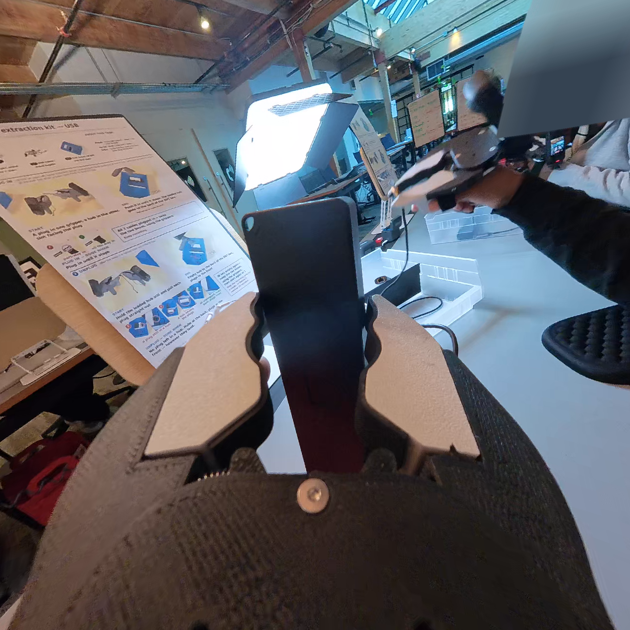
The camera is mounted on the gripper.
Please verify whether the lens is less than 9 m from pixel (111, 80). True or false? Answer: True.
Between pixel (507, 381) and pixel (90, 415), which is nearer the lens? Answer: pixel (507, 381)
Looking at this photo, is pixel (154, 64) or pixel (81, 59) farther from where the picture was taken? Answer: pixel (154, 64)
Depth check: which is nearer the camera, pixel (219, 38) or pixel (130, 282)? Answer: pixel (130, 282)
